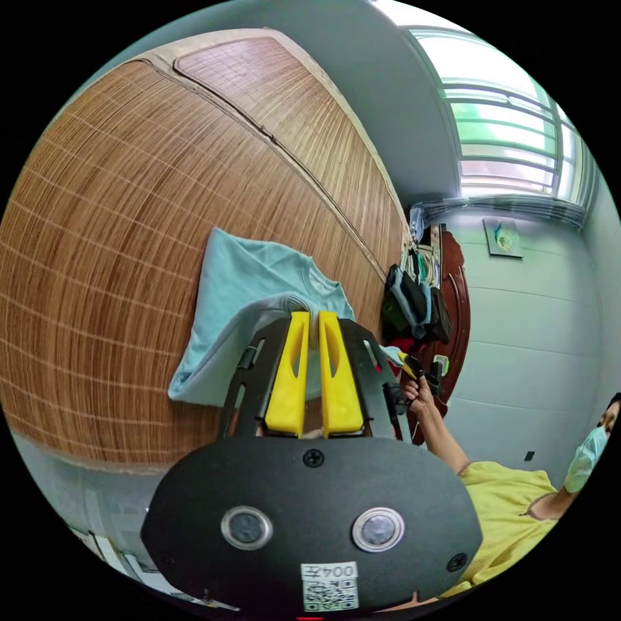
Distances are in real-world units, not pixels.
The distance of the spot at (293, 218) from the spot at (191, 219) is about 25.2 centimetres.
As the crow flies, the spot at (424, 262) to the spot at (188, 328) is 154.1 centimetres.
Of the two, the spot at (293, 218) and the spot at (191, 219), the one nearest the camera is the spot at (191, 219).
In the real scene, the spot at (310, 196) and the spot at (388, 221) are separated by 80.3 centimetres, point to point.
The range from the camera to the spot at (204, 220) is 26.3 centimetres.
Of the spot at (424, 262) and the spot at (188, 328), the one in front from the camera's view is the spot at (188, 328).
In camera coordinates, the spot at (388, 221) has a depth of 102.6 centimetres.
